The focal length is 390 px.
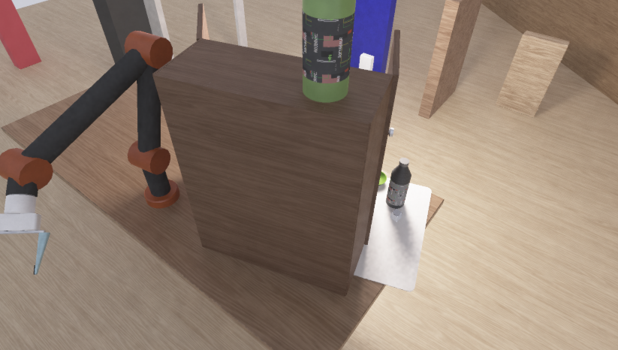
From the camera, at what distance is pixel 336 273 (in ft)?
3.366

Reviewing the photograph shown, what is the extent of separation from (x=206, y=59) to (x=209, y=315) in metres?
1.231

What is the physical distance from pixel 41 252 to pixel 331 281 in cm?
73.0

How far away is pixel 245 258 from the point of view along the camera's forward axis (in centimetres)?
114.9

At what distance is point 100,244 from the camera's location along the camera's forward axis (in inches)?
77.74

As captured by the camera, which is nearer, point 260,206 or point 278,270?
point 260,206

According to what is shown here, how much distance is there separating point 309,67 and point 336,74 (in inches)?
1.95

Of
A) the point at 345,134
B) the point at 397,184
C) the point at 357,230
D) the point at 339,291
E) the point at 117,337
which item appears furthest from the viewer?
the point at 117,337

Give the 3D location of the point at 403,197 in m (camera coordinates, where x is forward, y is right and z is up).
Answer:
(1.292, 0.309, -0.075)

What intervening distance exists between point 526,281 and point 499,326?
299mm

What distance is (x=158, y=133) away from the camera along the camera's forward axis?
1.182m

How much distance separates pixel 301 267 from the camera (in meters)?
1.070

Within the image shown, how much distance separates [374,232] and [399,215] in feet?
0.335

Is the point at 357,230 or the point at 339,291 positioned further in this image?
the point at 339,291

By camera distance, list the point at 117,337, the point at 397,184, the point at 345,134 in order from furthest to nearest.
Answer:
the point at 117,337
the point at 397,184
the point at 345,134

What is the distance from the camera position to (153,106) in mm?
1133

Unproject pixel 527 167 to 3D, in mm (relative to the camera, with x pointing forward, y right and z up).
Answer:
(2423, 1338, 43)

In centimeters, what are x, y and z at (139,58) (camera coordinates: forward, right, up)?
(105.4, -45.5, 31.3)

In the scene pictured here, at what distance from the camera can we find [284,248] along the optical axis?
103.7 centimetres

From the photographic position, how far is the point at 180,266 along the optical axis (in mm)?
1153

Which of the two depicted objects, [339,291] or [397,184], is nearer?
[339,291]

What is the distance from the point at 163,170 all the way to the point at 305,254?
546mm

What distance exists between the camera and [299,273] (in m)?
1.092
